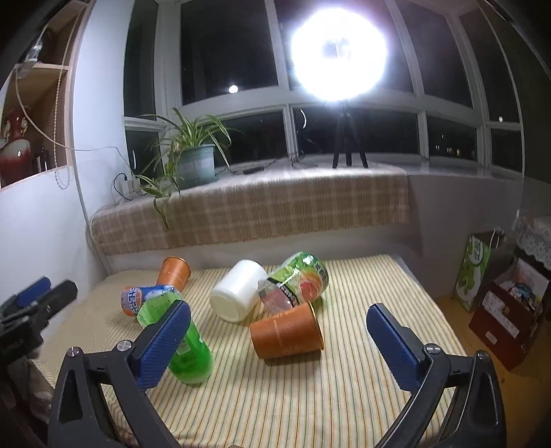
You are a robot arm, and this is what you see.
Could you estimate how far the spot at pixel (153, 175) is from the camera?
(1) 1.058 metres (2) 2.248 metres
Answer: 1
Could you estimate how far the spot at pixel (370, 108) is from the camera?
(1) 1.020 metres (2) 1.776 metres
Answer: 1
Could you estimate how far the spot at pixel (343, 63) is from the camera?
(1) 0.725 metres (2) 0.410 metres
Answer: 2
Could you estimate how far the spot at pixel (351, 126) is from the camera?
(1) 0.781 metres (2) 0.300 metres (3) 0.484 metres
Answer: 3
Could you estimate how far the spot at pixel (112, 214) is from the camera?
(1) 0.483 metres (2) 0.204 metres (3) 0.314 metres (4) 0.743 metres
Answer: 1
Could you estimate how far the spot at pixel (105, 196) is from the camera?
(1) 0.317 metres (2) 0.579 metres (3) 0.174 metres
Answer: 2
